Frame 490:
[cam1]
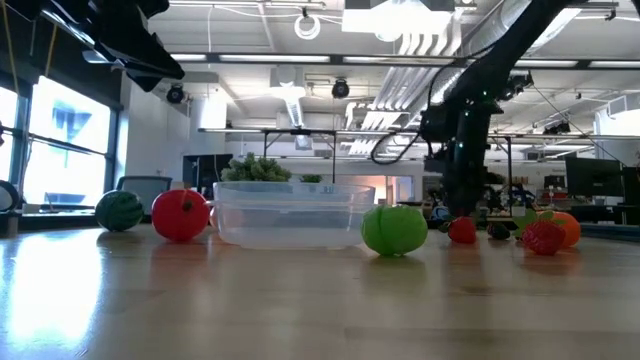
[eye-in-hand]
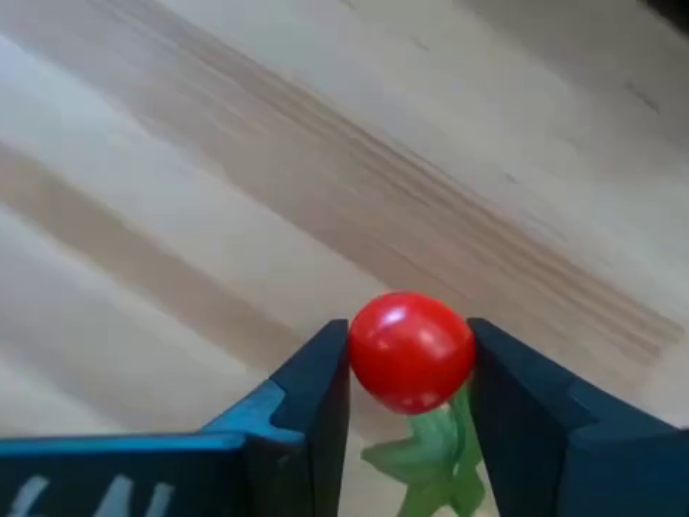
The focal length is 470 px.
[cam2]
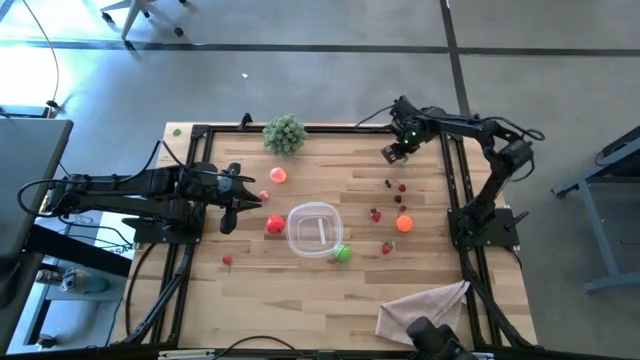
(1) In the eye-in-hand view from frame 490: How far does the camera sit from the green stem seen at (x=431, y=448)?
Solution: Somewhere near 0.131 m.
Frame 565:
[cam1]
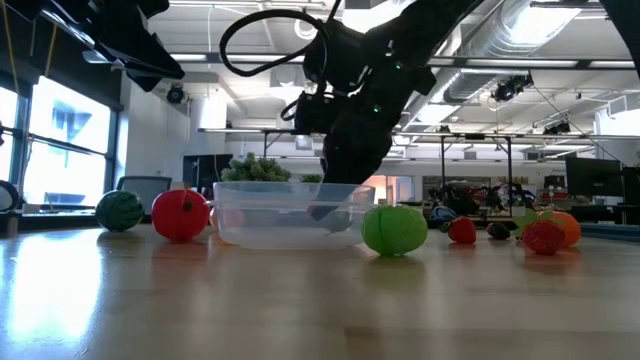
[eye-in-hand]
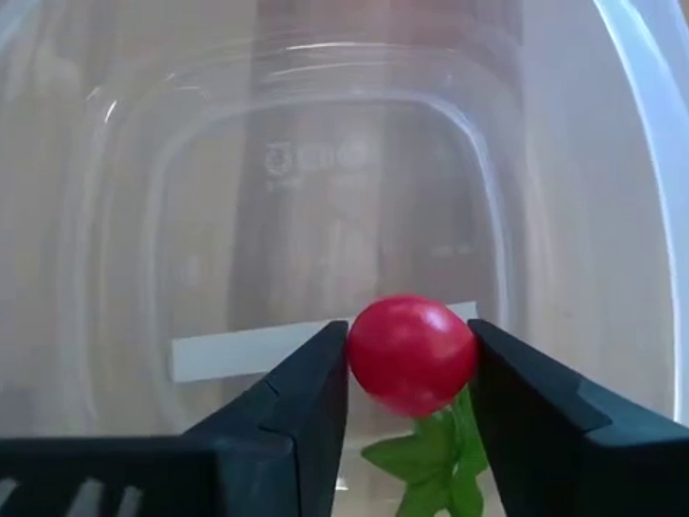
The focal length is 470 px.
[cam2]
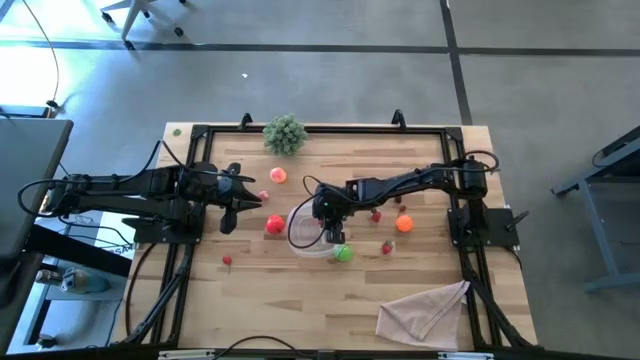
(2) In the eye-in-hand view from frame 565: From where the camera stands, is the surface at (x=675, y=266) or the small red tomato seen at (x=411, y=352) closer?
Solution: Closer: the small red tomato seen at (x=411, y=352)
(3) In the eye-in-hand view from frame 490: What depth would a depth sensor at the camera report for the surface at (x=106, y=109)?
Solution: Roughly 0.132 m.
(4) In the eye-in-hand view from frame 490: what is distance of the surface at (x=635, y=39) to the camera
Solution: Roughly 0.113 m.
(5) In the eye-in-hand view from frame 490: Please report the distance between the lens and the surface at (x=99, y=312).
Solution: About 0.142 m.
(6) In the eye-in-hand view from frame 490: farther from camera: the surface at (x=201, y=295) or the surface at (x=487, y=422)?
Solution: Looks like the surface at (x=201, y=295).
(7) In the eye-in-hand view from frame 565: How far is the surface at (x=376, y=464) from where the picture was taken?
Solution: Its depth is about 0.125 m.
